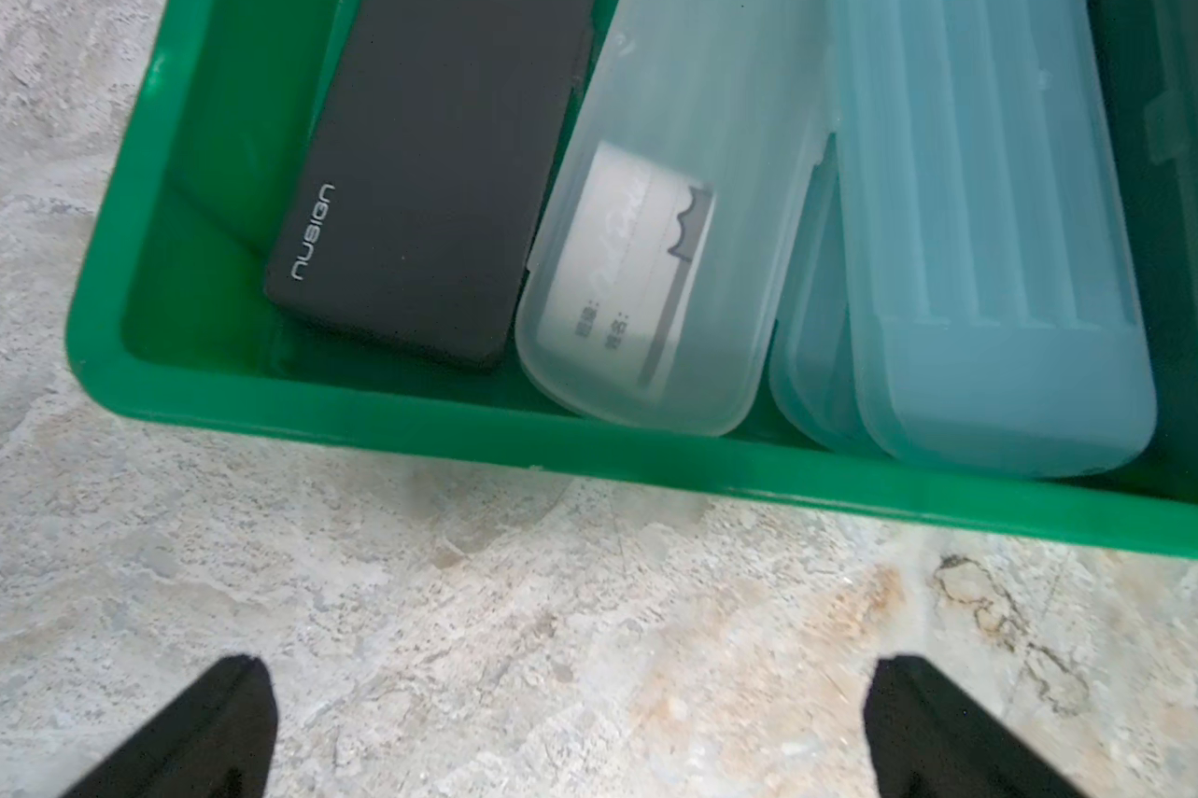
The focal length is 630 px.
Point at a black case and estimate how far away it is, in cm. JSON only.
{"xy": [398, 261], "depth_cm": 17.5}
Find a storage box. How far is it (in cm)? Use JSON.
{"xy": [180, 347], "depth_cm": 15.2}
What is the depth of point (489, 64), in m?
0.190
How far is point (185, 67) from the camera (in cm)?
14.7
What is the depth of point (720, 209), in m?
0.192
